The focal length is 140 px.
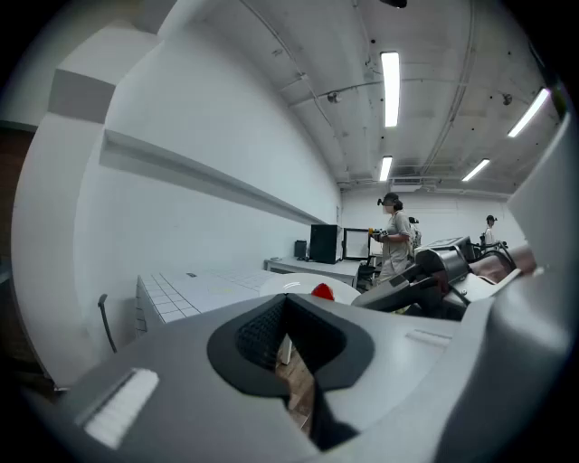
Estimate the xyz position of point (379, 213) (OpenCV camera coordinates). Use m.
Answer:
(3.000, -0.523, 3.998)

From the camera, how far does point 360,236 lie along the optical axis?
1818mm

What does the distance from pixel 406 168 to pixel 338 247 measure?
382.0 centimetres

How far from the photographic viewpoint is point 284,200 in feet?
5.161

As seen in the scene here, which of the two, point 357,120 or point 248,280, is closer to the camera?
point 248,280

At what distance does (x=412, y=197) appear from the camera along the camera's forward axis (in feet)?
12.448

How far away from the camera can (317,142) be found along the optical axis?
252.2 cm

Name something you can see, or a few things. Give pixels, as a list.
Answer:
- plate [298,288]

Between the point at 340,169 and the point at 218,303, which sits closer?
the point at 218,303

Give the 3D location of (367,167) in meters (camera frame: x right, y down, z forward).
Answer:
(2.258, -1.767, 3.373)

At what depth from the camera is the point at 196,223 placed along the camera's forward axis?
86.6cm

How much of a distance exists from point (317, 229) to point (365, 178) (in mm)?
3556

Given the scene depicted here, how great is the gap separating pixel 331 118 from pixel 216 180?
7.884ft

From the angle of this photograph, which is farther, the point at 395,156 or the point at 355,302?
the point at 395,156

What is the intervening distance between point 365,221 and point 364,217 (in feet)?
0.414

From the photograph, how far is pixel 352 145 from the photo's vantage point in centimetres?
265.1

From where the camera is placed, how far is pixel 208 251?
3.117ft

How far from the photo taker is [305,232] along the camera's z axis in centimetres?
244.7
